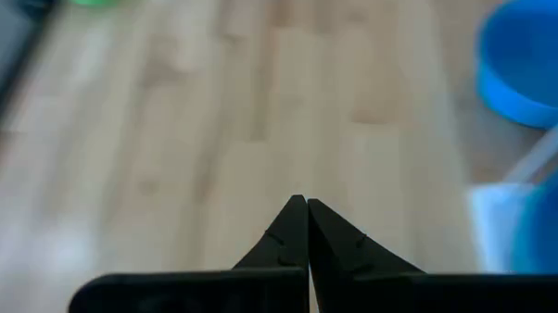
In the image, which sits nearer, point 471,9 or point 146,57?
point 471,9

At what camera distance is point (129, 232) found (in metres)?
0.301

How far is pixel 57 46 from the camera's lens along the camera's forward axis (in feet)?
1.560

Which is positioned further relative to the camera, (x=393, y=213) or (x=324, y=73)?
(x=324, y=73)

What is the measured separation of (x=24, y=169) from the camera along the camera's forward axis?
1.243 ft

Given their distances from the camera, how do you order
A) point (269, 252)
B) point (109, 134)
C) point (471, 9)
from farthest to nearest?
point (109, 134), point (471, 9), point (269, 252)

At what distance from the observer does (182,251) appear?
10.96 inches

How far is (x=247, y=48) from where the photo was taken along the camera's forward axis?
0.368m

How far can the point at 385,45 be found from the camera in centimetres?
31.6

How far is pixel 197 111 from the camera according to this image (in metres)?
0.345

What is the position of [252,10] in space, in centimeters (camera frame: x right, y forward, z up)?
(-3.5, 39.3, 19.1)

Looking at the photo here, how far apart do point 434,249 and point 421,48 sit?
199 millimetres

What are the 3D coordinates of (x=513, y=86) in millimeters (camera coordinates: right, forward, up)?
(206, 258, 61)

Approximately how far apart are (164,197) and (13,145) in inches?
10.38

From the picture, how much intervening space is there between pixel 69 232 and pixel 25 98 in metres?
0.254

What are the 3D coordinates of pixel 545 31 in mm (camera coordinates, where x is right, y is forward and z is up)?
(238, 263, 111)

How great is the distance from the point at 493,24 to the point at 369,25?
12.3 centimetres

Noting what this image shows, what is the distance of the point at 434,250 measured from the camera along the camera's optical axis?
0.226 meters

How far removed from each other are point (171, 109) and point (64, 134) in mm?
154

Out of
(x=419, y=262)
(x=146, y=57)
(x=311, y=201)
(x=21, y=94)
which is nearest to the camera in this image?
(x=311, y=201)

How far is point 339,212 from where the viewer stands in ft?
0.840

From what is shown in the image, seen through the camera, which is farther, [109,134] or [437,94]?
[109,134]

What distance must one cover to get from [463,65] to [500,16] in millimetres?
48
